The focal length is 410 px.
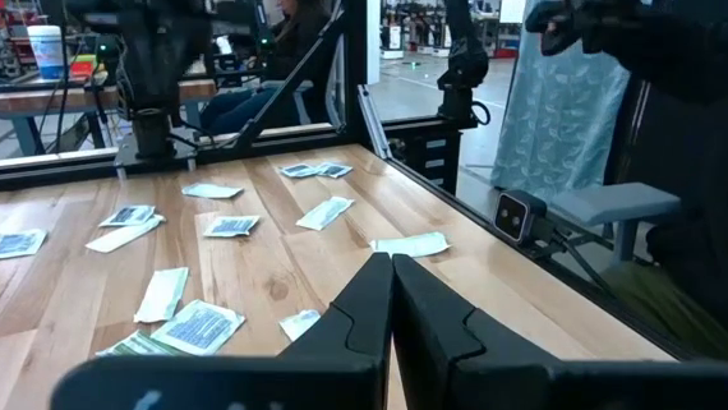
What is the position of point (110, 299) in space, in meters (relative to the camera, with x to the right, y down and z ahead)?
(-0.236, 0.088, 0.379)

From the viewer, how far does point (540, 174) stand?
8.211ft

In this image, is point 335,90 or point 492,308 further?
point 335,90

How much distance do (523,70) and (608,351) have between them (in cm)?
233.9

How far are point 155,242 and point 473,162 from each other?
8.802 feet

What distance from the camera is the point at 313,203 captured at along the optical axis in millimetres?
564

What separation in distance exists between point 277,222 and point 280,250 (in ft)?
0.224

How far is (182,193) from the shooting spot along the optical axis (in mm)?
599

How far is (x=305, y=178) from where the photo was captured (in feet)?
2.133

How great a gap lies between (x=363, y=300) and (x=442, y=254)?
1.233ft

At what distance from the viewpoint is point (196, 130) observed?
2.476 feet

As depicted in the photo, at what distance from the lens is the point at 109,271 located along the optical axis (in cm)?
41.9

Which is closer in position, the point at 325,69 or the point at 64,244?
the point at 64,244

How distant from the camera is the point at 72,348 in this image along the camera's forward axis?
1.059ft

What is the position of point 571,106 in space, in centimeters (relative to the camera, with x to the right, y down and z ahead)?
(111.9, -53.0, 223.3)

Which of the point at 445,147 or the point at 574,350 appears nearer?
the point at 574,350

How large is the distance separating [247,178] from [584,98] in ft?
6.856

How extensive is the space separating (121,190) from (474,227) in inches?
19.88

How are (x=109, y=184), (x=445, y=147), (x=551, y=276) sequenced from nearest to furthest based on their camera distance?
(x=551, y=276) → (x=109, y=184) → (x=445, y=147)

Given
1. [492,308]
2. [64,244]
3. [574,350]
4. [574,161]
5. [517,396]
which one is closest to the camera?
[517,396]

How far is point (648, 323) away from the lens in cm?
34.0

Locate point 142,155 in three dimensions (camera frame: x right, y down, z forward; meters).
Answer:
(-0.366, -0.082, 0.675)

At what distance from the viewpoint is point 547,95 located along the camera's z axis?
2.307 metres
